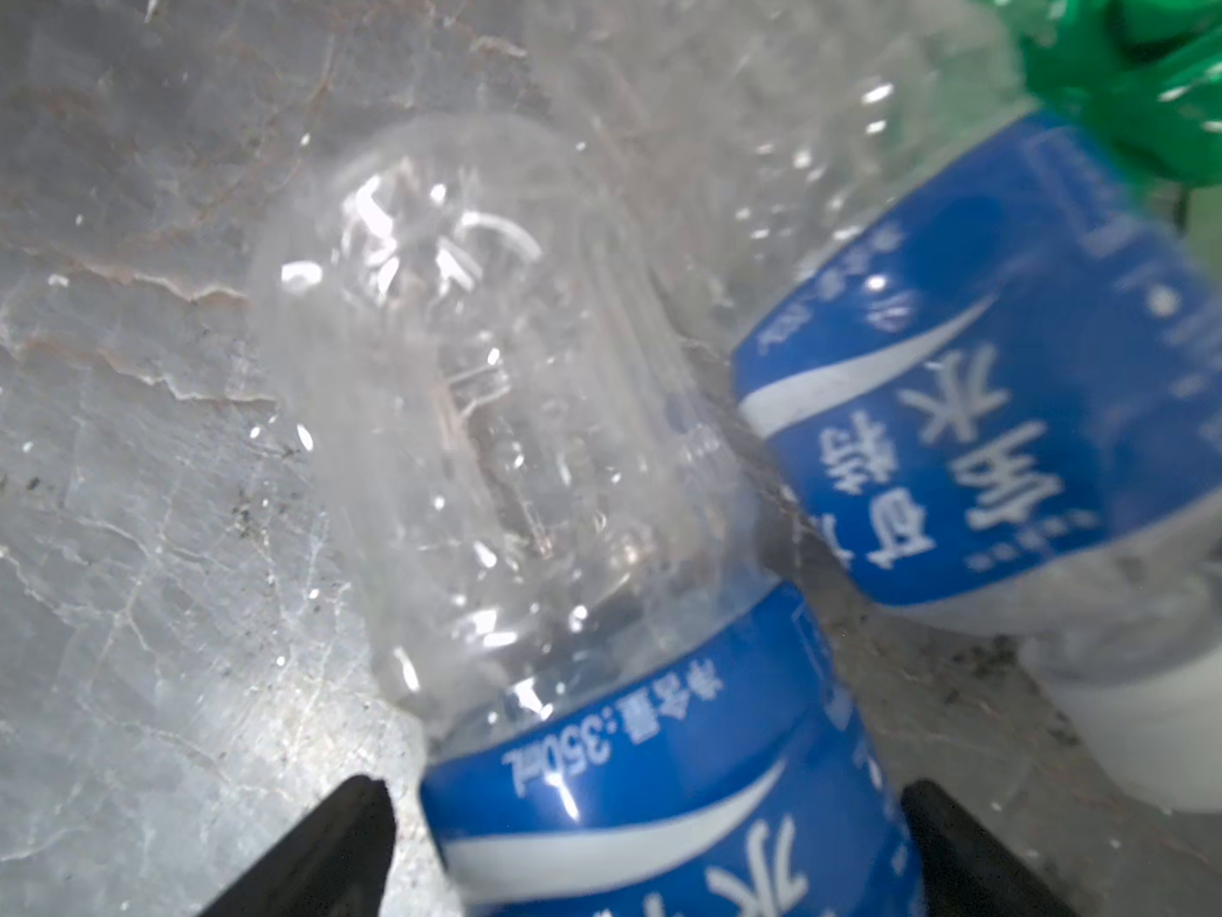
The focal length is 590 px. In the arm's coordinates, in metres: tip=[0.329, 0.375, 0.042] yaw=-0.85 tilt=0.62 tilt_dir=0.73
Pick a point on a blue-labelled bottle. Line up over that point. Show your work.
Blue-labelled bottle: pixel (1002, 380)
Where the gripper would land: (635, 805)
Offset right in the picture ≈ 0.045 m
Offset up in the picture ≈ 0.055 m
Picture right, in the arm's axes = (cos(yaw), sin(yaw)) = (cos(-0.85), sin(-0.85)) = (0.660, -0.751)
Picture up, in the arm's axes = (-sin(yaw), cos(yaw)) = (0.751, 0.660)
Move = offset right × picture right + offset up × picture up = 0.045 × (0.660, -0.751) + 0.055 × (0.751, 0.660) = (0.071, 0.003) m
New position = tip + move = (0.329, 0.375) + (0.071, 0.003) = (0.400, 0.378) m
Length of the move = √(0.071² + 0.003²) = 0.071 m
Lined up to begin with (within 0.02 m)? 0.071 ≥ 0.02, so no
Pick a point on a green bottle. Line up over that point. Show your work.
Green bottle: pixel (1182, 45)
Where the gripper would land: (635, 805)
Offset right in the picture ≈ 0.081 m
Offset up in the picture ≈ 0.104 m
Picture right, in the arm's axes = (cos(yaw), sin(yaw)) = (cos(-0.85), sin(-0.85)) = (0.660, -0.751)
Picture up, in the arm's axes = (-sin(yaw), cos(yaw)) = (0.751, 0.660)
Move = offset right × picture right + offset up × picture up = 0.081 × (0.660, -0.751) + 0.104 × (0.751, 0.660) = (0.132, 0.008) m
New position = tip + move = (0.329, 0.375) + (0.132, 0.008) = (0.461, 0.383) m
Length of the move = √(0.132² + 0.008²) = 0.132 m
Lined up to begin with (within 0.02 m)? 0.132 ≥ 0.02, so no
